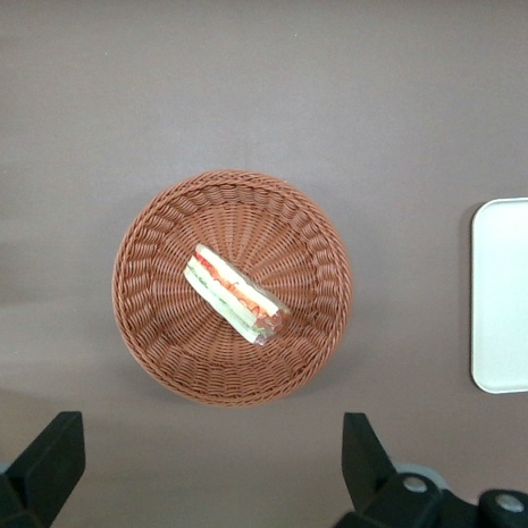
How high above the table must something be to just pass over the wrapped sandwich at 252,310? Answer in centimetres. 12.0
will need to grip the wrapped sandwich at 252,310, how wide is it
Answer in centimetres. 5.1
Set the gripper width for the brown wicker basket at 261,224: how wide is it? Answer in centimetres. 29.3
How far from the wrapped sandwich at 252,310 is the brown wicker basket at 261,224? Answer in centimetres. 13.9
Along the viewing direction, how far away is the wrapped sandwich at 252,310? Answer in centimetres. 48.4
